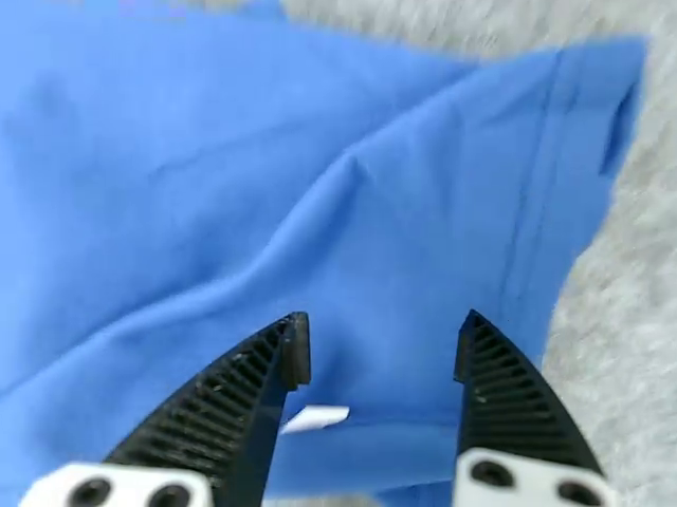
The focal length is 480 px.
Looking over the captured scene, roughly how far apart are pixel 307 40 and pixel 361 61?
1.8 cm

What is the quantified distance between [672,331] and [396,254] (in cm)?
11.3

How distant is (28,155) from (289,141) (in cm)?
8.2

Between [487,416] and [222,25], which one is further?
[222,25]

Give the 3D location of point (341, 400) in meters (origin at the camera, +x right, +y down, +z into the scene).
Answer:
(0.005, 0.052, 0.163)

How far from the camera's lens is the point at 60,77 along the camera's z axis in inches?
5.82

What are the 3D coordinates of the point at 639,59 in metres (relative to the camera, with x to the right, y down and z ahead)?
(0.099, -0.060, 0.153)

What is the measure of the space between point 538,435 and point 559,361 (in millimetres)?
109

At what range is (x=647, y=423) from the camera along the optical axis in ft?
0.625

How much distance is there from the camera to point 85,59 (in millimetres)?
147

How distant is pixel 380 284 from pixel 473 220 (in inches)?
1.46

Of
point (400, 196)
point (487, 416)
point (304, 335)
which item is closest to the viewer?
point (487, 416)

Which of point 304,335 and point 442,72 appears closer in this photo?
point 304,335

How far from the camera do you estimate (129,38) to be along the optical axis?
0.147 m

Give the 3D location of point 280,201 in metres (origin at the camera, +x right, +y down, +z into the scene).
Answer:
(-0.014, -0.015, 0.153)

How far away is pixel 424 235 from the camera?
0.155m

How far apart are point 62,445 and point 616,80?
0.213m

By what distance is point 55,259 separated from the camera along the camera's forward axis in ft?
0.520

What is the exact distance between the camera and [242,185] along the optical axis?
0.157 metres

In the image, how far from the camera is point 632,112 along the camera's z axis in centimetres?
15.7

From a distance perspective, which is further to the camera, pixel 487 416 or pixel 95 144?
pixel 95 144

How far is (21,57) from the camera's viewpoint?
0.145m

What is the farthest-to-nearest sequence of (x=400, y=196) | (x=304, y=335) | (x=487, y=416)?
(x=400, y=196) → (x=304, y=335) → (x=487, y=416)
